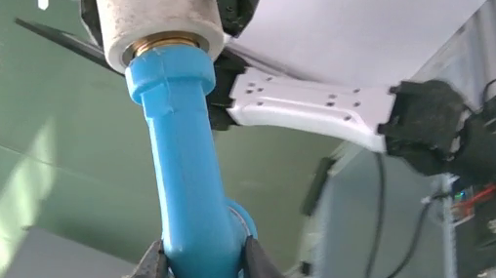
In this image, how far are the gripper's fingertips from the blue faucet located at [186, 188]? 3.3 centimeters
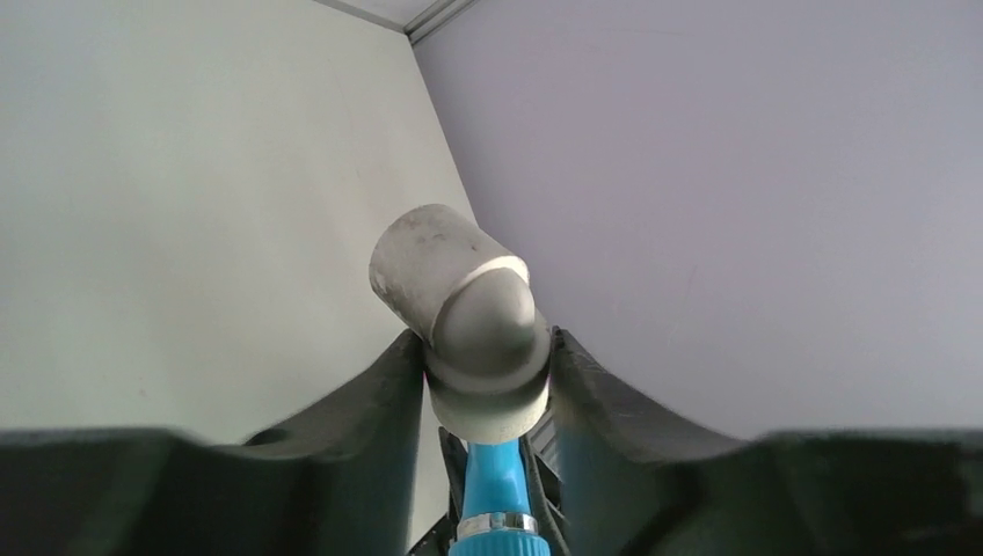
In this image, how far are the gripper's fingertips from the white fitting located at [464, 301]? 3.4 centimeters
